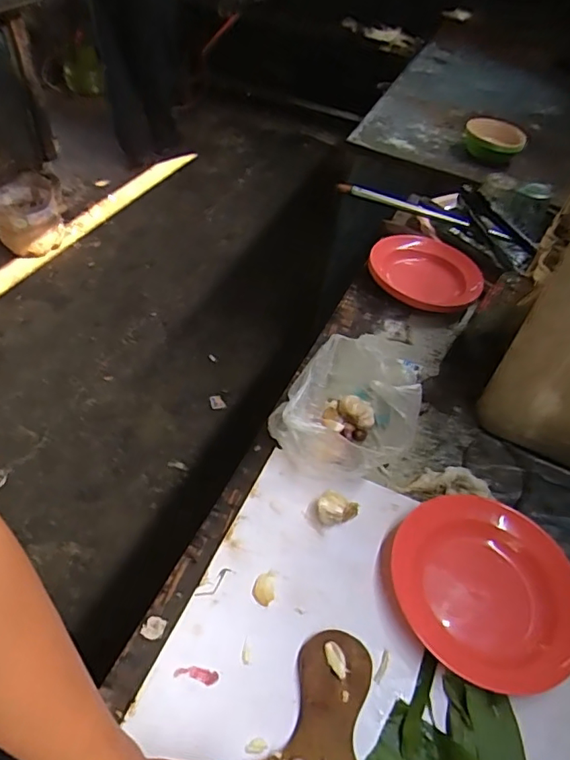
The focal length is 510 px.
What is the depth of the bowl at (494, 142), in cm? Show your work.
Opposite edges: (462, 139), (527, 139)
Physical span ≈ 17.5 cm
Span in the image = 527 − 462 = 65 px
Distance = focal length × physical span ÷ span in the image = 510 × 17.5 ÷ 65 = 137.3 cm
